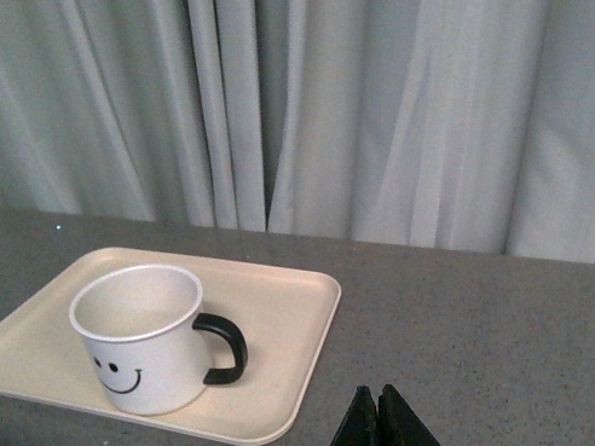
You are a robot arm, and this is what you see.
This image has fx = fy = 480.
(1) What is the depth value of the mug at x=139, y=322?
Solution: Roughly 397 millimeters
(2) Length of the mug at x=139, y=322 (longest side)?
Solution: Roughly 117 millimeters
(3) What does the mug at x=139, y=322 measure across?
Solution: Roughly 83 millimeters
